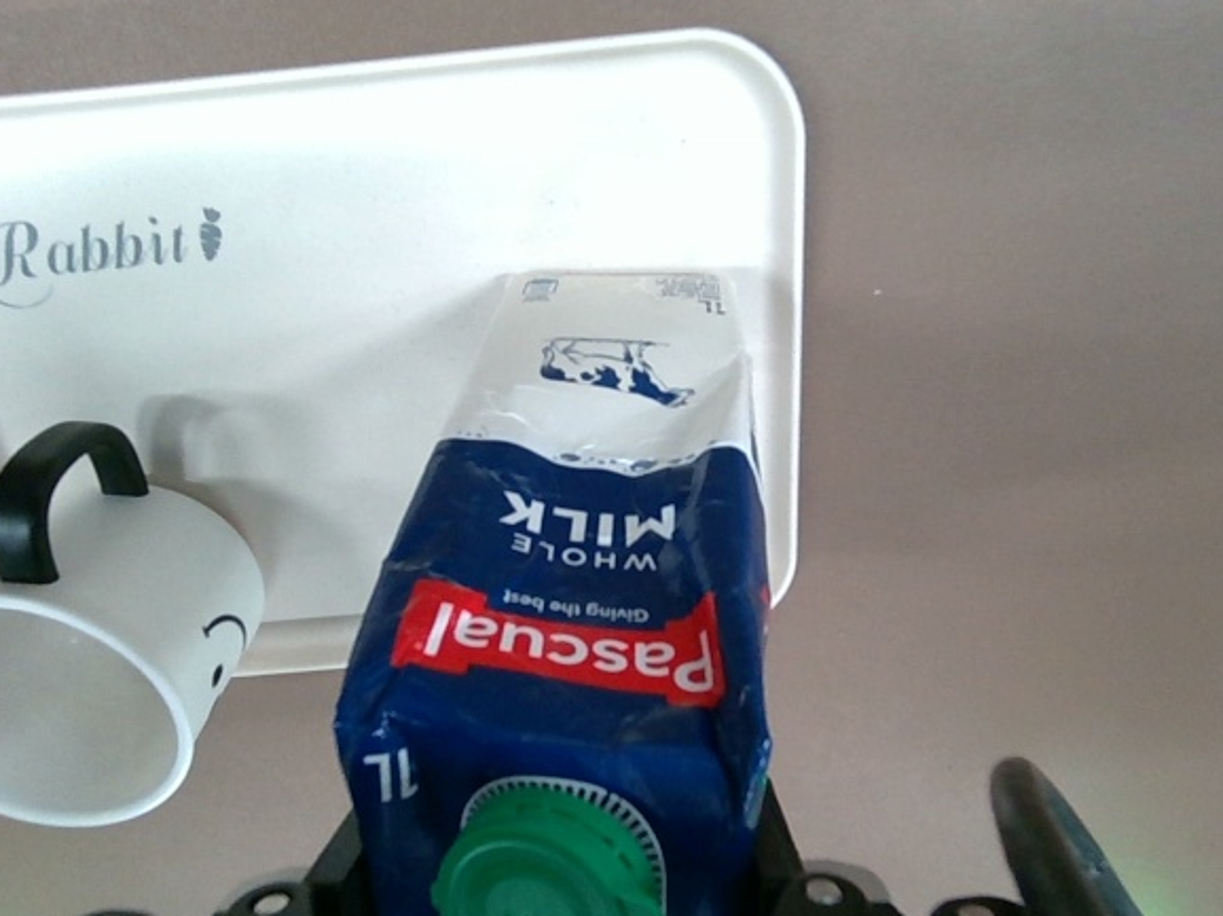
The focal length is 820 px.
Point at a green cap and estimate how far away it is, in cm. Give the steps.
Position in the image: (544, 893)
Endpoints: (432, 898), (659, 898)
Apparent size = 659 - 432 = 227 px
Real size ~ 3.2 cm
Distance from the camera = focal length * real size / apparent size = 820 * 3.2 / 227 = 11.6 cm
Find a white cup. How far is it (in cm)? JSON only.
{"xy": [89, 665], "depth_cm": 30.7}
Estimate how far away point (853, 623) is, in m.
0.356
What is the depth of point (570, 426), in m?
0.187
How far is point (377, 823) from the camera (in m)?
0.123
